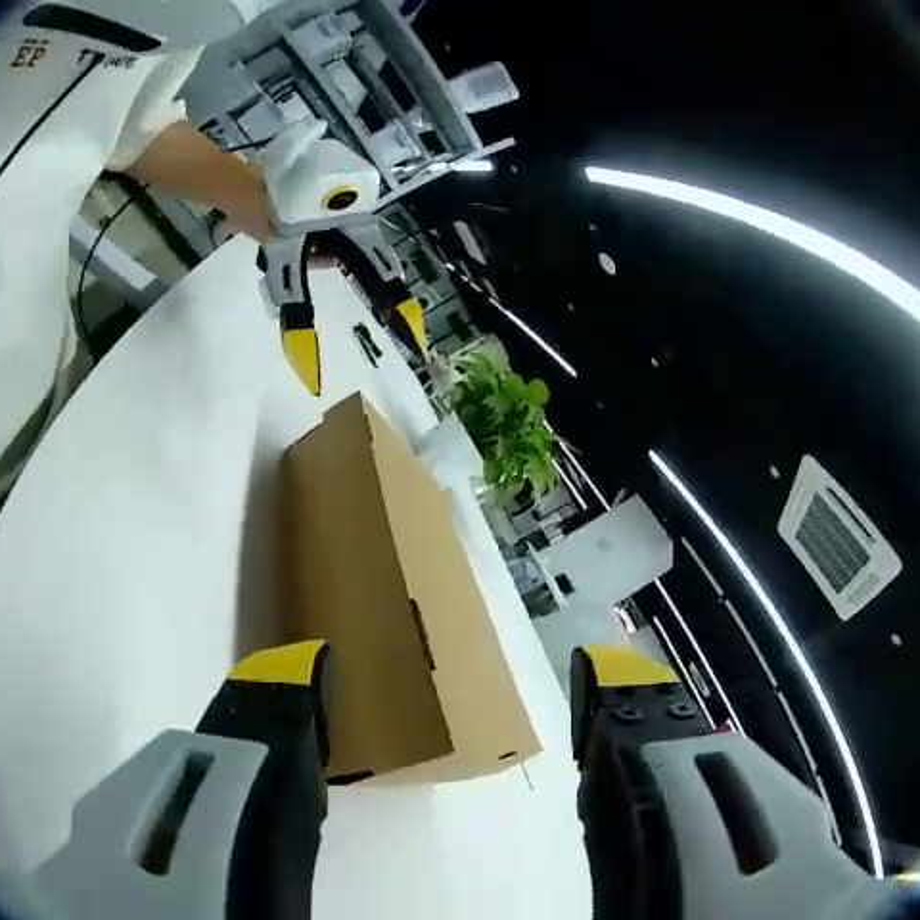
How wide is the green plant from the gripper's point of view in centimetres? Digits only. 18.1
How big is the green plant along its longest side in centimetres? Digits only. 31.4
Tell me the distance from the camera to the green plant. (in centimetres) Digits only. 84.9
